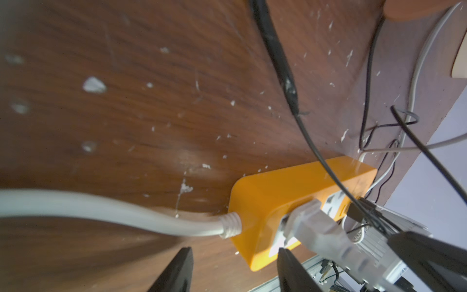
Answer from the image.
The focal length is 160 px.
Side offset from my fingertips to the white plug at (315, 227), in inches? 1.8 inches right
